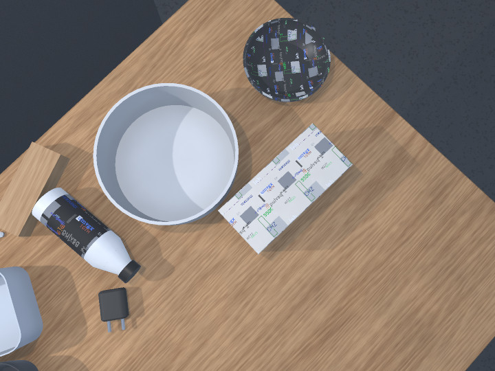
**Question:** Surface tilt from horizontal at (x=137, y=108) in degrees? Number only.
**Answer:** 87

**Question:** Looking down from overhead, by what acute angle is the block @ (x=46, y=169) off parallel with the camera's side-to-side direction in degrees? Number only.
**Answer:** 66

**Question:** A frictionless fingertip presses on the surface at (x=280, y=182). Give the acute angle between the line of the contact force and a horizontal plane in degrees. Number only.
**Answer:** 90

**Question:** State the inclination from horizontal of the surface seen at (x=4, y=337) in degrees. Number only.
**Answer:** 0

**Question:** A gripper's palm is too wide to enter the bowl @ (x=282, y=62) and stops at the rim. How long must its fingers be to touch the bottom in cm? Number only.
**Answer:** 3

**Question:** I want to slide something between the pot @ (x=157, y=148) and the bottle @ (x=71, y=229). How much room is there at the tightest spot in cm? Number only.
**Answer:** 4

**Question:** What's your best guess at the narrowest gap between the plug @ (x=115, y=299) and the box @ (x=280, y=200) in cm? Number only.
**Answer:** 17

